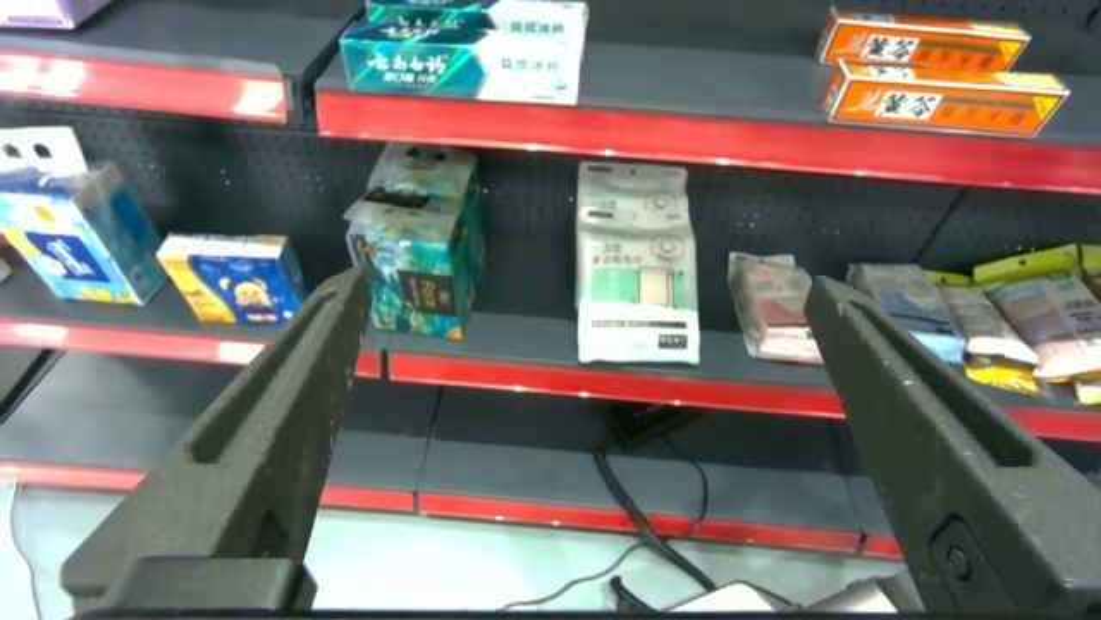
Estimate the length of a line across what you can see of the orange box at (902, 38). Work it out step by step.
Actual size ≈ 19.6 cm
Endpoints: (822, 34), (1024, 46)
Size in the image = √((1024 - 822)² + (46 - 34)²) = 202 px
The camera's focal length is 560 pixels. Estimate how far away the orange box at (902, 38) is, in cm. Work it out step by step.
Distance from the camera = focal length · actual size / size in the image = 560 · 19.6 / 202 = 54.3 cm
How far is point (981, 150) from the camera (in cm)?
51.1
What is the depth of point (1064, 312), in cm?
86.8
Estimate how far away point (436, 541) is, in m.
1.088
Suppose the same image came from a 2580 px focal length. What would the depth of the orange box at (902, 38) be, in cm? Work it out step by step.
Distance from the camera = focal length · actual size / size in the image = 2580 · 19.6 / 202 = 250.3 cm
